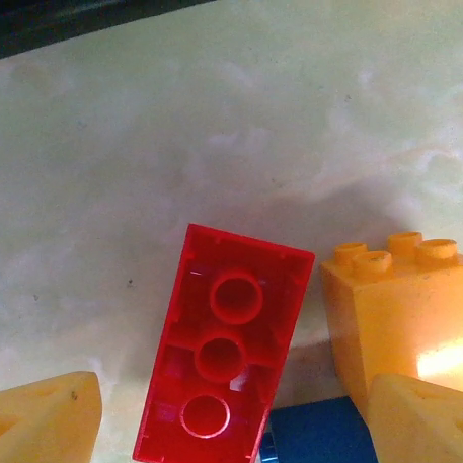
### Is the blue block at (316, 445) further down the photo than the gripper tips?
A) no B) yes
B

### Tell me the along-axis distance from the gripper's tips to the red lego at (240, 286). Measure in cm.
1.5 cm.

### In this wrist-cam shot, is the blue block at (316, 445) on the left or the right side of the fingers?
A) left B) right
B

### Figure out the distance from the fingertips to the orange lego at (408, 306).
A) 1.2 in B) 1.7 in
B

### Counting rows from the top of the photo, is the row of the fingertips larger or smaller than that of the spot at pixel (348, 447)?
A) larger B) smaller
B

